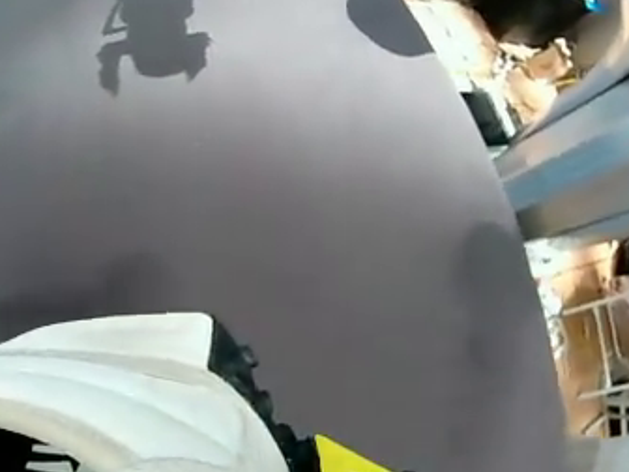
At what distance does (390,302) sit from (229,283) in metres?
0.173

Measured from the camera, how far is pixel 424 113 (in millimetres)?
505

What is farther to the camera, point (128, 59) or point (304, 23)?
point (304, 23)

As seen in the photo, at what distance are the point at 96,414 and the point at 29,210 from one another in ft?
1.233

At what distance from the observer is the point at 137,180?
373 mm

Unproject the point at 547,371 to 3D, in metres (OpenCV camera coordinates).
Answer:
(0.338, 0.180, 0.471)

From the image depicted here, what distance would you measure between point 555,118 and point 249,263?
74.6cm

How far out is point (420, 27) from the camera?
1.831ft

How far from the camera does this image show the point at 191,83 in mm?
419

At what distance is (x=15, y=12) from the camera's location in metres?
0.377

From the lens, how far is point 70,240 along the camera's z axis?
1.108 ft

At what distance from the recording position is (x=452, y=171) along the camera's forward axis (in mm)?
494

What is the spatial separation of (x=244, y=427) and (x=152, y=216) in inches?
13.07

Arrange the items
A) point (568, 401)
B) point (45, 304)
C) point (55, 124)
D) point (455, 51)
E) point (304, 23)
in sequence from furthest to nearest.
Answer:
point (455, 51)
point (568, 401)
point (304, 23)
point (55, 124)
point (45, 304)

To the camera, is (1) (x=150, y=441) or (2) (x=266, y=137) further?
(2) (x=266, y=137)

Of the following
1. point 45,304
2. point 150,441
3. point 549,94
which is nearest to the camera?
point 150,441

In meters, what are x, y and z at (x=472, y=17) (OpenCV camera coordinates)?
(0.893, -1.239, 1.853)

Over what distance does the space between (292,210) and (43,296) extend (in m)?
0.270

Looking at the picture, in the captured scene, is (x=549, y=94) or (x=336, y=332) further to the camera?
(x=549, y=94)

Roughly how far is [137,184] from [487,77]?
1.867 m

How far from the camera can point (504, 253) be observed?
0.489 m

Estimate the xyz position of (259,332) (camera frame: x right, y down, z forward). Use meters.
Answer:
(-0.053, 0.093, 0.371)

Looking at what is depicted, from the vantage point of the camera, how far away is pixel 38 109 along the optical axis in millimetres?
358
